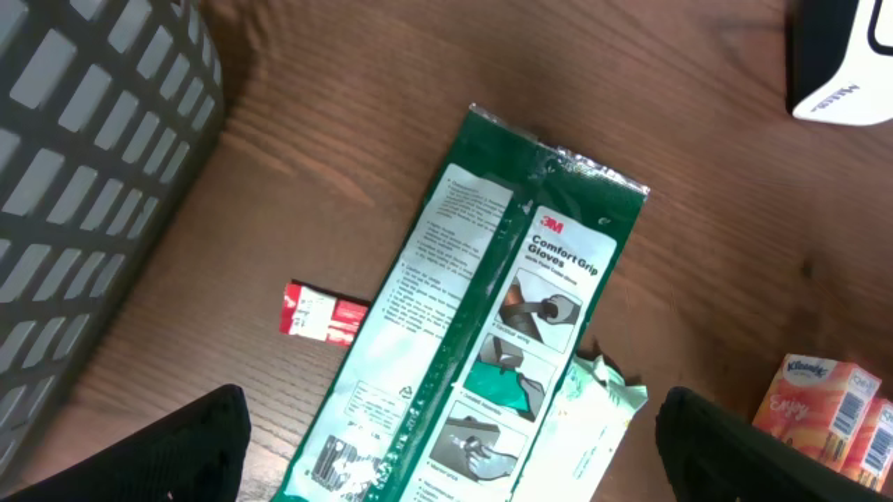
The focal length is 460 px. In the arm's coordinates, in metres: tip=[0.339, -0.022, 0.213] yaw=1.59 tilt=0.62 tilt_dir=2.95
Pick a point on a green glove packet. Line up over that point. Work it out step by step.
Green glove packet: at (487, 347)
Spot straight below the gripper: (401, 350)
Error right in the picture ~ 0.055 m
Error up in the picture ~ 0.002 m
Picture right, in the arm's axes = (cos(yaw), sin(yaw)) = (cos(1.59), sin(1.59)) = (-0.019, 1.000)
Picture up, in the arm's axes = (-sin(yaw), cos(yaw)) = (-1.000, -0.019)
Move = error right * picture right + error up * picture up = 0.055 * (-0.019, 1.000) + 0.002 * (-1.000, -0.019) = (-0.003, 0.055) m
Goal = tip + move = (0.339, -0.022) + (-0.003, 0.055) = (0.336, 0.033) m
Length of the move = sqrt((-0.003)**2 + 0.055**2) = 0.055 m
Lined up already (within 0.02 m)? 0.055 >= 0.02, so no
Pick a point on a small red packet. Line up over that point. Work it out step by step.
Small red packet: at (324, 317)
Spot straight below the gripper: (401, 350)
Error right in the picture ~ -0.052 m
Error up in the picture ~ 0.021 m
Picture right, in the arm's axes = (cos(yaw), sin(yaw)) = (cos(1.59), sin(1.59)) = (-0.019, 1.000)
Picture up, in the arm's axes = (-sin(yaw), cos(yaw)) = (-1.000, -0.019)
Move = error right * picture right + error up * picture up = -0.052 * (-0.019, 1.000) + 0.021 * (-1.000, -0.019) = (-0.020, -0.052) m
Goal = tip + move = (0.339, -0.022) + (-0.020, -0.052) = (0.319, -0.074) m
Length of the move = sqrt((-0.020)**2 + (-0.052)**2) = 0.056 m
Lined up already (within 0.02 m)? 0.056 >= 0.02, so no
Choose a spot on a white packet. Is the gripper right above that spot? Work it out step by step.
White packet: at (593, 417)
Spot straight below the gripper: (401, 350)
Error right in the picture ~ 0.124 m
Error up in the picture ~ -0.042 m
Picture right, in the arm's axes = (cos(yaw), sin(yaw)) = (cos(1.59), sin(1.59)) = (-0.019, 1.000)
Picture up, in the arm's axes = (-sin(yaw), cos(yaw)) = (-1.000, -0.019)
Move = error right * picture right + error up * picture up = 0.124 * (-0.019, 1.000) + (-0.042) * (-1.000, -0.019) = (0.040, 0.125) m
Goal = tip + move = (0.339, -0.022) + (0.040, 0.125) = (0.379, 0.103) m
Length of the move = sqrt(0.040**2 + 0.125**2) = 0.131 m
Lined up (within 0.02 m)? 0.131 >= 0.02, so no
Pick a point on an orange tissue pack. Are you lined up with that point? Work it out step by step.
Orange tissue pack: at (823, 405)
Spot straight below the gripper: (401, 350)
Error right in the picture ~ 0.277 m
Error up in the picture ~ -0.034 m
Picture right, in the arm's axes = (cos(yaw), sin(yaw)) = (cos(1.59), sin(1.59)) = (-0.019, 1.000)
Picture up, in the arm's axes = (-sin(yaw), cos(yaw)) = (-1.000, -0.019)
Move = error right * picture right + error up * picture up = 0.277 * (-0.019, 1.000) + (-0.034) * (-1.000, -0.019) = (0.029, 0.278) m
Goal = tip + move = (0.339, -0.022) + (0.029, 0.278) = (0.368, 0.256) m
Length of the move = sqrt(0.029**2 + 0.278**2) = 0.280 m
Lined up (within 0.02 m)? 0.280 >= 0.02, so no
